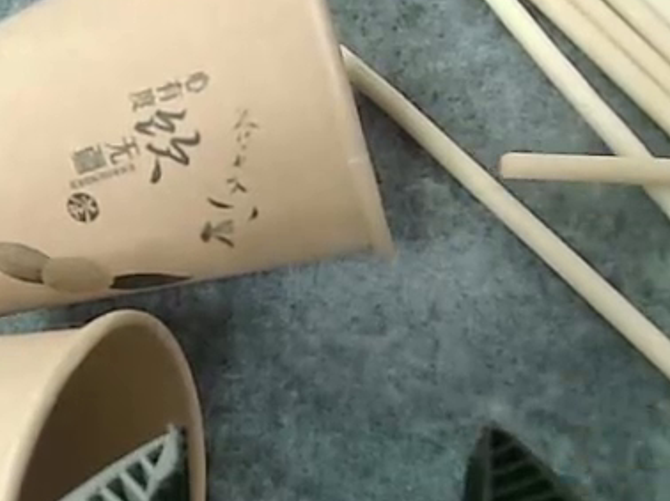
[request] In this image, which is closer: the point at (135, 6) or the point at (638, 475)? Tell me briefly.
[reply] Closer: the point at (135, 6)
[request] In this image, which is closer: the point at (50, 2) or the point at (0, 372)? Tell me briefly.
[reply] Closer: the point at (0, 372)
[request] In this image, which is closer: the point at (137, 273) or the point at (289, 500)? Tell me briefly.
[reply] Closer: the point at (137, 273)
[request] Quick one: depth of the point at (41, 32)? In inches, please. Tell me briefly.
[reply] Depth: 5.0 in.
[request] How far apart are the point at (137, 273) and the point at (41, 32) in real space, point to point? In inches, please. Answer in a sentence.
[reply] I get 1.6 in.
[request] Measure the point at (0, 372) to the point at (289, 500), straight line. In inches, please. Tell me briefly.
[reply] Just about 2.7 in.
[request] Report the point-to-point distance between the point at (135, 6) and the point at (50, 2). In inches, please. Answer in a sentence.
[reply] That's roughly 0.8 in.
